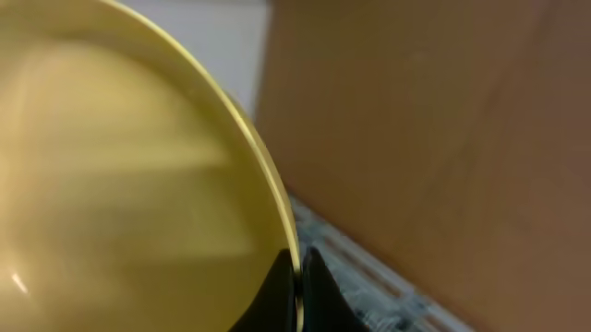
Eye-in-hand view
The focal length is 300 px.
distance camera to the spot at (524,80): 37.8 cm
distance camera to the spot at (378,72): 48.8 cm
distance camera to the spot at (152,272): 12.3 cm
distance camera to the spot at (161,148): 11.2 cm
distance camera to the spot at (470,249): 49.5 cm
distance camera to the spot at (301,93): 58.9 cm
